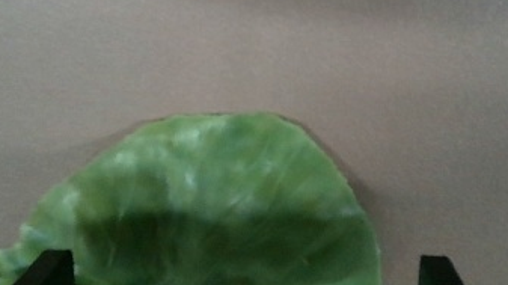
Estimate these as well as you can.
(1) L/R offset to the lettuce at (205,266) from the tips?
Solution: 1.2 cm left
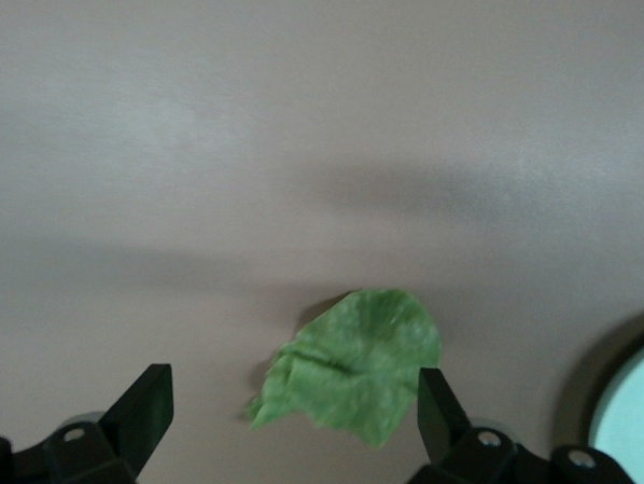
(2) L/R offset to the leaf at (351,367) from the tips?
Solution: 3.1 cm right
